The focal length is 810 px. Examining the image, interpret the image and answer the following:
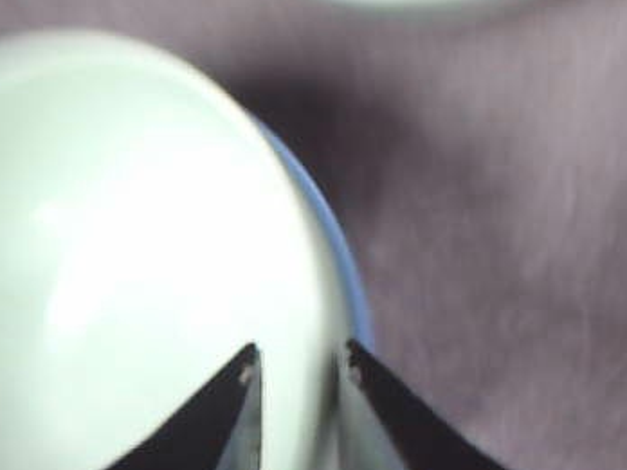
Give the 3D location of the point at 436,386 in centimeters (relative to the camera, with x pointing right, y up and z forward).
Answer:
(3.2, -3.9, 21.3)

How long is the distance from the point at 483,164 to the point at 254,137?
0.268 ft

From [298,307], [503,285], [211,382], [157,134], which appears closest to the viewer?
[211,382]

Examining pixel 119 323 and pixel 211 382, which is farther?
pixel 119 323

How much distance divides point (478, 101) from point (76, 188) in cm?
11.0

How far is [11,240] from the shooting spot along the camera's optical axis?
7.91 inches

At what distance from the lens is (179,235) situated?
201mm

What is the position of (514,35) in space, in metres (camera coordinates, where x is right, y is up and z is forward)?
(0.056, 0.056, 0.225)

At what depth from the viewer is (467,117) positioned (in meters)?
0.22

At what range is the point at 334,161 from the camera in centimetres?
23.0

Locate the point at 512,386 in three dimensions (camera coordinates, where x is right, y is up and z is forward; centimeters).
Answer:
(5.1, -3.8, 20.9)

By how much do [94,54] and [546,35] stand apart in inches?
4.88

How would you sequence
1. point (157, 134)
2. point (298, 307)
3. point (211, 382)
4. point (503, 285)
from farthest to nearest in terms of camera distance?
point (503, 285) > point (157, 134) > point (298, 307) > point (211, 382)

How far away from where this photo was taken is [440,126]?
225mm

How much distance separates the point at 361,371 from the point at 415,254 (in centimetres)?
10.5

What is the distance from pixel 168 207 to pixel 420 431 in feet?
0.38

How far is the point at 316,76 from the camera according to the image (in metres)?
0.23

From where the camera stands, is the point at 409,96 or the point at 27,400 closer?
the point at 27,400

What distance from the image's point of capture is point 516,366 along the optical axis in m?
0.21

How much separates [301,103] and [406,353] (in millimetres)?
78

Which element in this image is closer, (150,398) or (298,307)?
(298,307)

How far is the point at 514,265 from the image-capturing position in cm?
21.4

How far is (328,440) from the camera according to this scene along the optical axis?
0.483 ft
